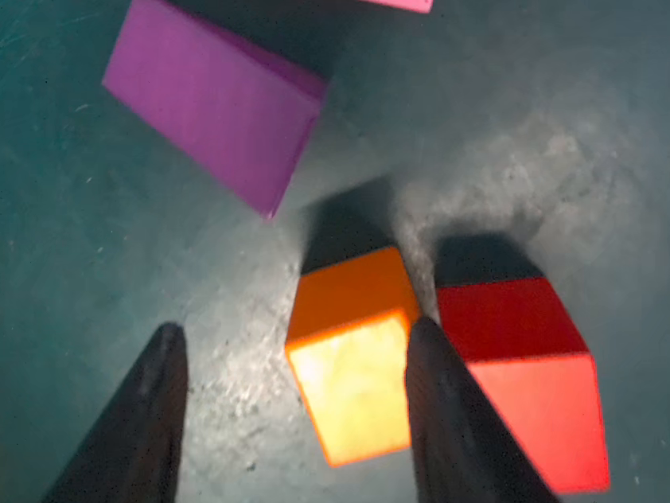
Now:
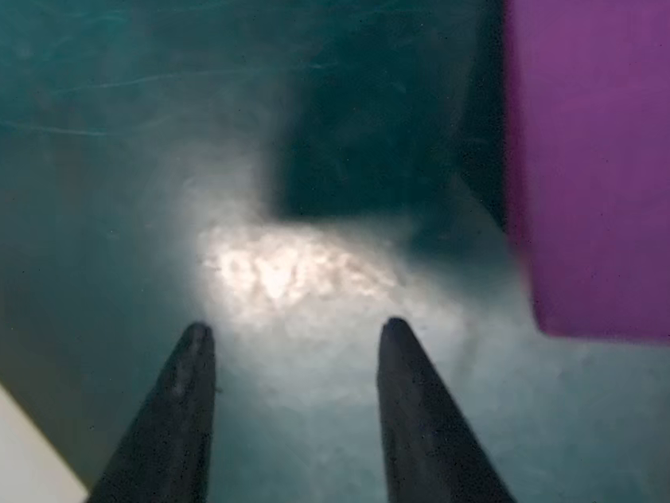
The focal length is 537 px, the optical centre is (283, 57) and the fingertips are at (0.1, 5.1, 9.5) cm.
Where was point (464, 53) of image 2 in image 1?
[56, 52]
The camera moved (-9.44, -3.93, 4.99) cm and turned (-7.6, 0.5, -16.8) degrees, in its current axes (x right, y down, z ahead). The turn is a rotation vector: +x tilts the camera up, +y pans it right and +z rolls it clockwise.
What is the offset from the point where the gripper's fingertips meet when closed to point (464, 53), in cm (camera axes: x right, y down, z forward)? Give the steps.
Same point in image 1: (56, 52)
Lens distortion: small
Corrected for the turn = (56, 52) rotated by (7.6, -0.5, 16.8) degrees = (68, -87)
Parallax in x = 68 - 464 = -396 px
Pixels from centre = 68 - 283 = -215 px
Depth = (focal length · move right - pixels from centre · move ahead) / parallax = (537 · (-9.44) - (-215) · 4.99) / (-396) = (-5069.28 - (-1072.85)) / (-396) = -3996.43 / (-396) = 10.1 cm
Right of the camera = (x - centre x) · depth / focal length = (464 - 283) · 10.1 / 537 = 3.4 cm
Down from the camera = (y - centre y) · depth / focal length = (53 - 57) · 10.1 / 537 = -0.1 cm
From the fingertips = (right, down, depth) - fingertips = (3.4, -0.1, 10.1) - (0.1, 5.1, 9.5) = (3.3, -5.2, 0.6) cm
Is that point where the fingertips would close? no
